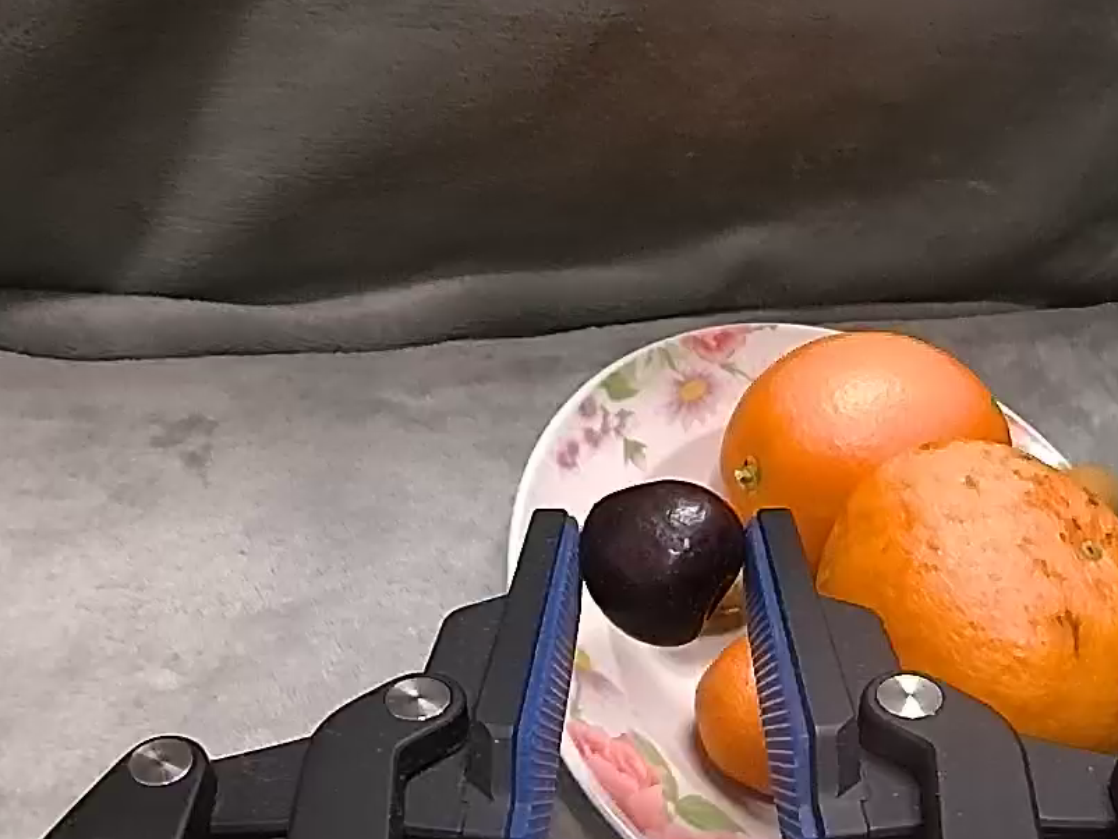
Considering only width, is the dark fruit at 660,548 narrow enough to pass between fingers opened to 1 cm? no
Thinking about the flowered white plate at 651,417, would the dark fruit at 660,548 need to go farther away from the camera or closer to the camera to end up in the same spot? farther
